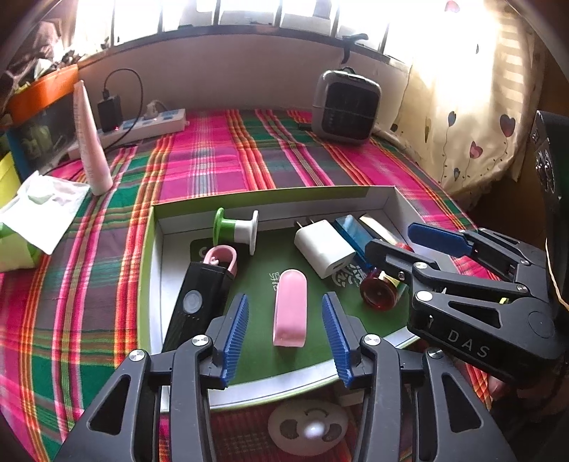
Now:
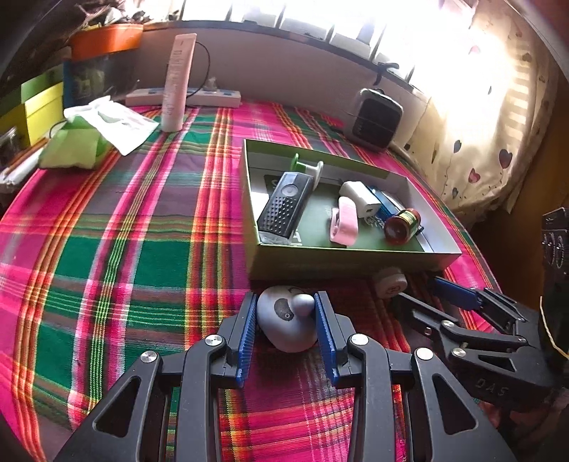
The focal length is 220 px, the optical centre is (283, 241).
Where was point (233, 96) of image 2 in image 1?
[174, 119]
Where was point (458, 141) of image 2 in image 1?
[452, 113]
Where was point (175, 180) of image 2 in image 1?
[97, 275]
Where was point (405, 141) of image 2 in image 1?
[391, 121]
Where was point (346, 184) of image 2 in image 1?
[301, 232]
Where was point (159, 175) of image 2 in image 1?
[84, 269]
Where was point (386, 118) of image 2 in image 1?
[361, 102]
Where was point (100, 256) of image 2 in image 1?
[55, 378]
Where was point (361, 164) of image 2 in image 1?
[326, 189]
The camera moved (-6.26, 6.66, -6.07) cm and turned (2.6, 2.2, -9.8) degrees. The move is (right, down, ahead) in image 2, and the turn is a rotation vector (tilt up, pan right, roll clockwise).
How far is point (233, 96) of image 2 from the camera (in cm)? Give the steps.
Match in image 1: (174, 119)
Lens distortion: too large to triangulate
Depth by eye ≈ 37.1 cm
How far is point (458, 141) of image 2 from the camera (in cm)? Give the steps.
Match in image 1: (452, 113)
Lens distortion: too large to triangulate
Depth by eye ≈ 45.0 cm
